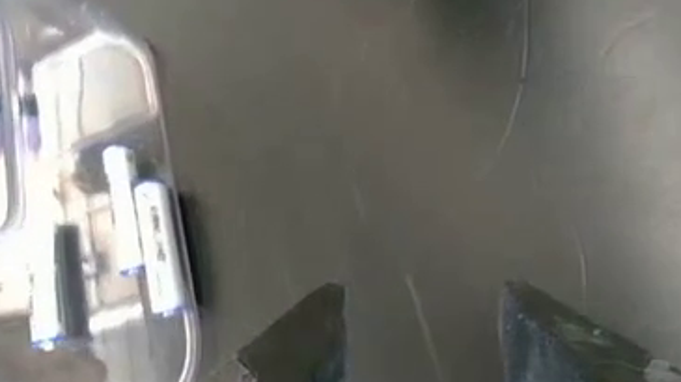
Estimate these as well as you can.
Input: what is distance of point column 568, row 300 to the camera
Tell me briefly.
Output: In camera coordinates, point column 568, row 300 has a depth of 15.7 centimetres.
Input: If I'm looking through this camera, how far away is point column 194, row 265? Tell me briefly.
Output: The distance from the camera to point column 194, row 265 is 20.5 centimetres.
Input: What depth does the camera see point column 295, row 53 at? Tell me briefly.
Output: The depth of point column 295, row 53 is 21.0 centimetres.
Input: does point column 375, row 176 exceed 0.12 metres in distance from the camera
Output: Yes
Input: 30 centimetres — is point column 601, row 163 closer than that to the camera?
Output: Yes
